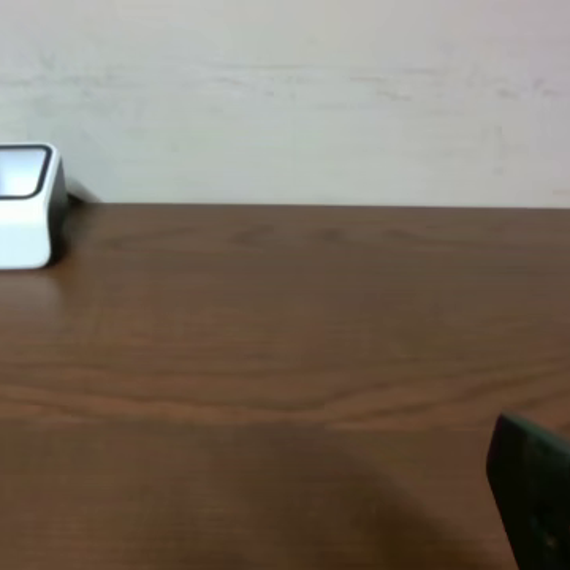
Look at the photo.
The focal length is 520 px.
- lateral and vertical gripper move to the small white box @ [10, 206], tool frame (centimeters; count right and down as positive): [-19, 6]
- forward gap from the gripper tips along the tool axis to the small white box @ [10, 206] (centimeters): 37
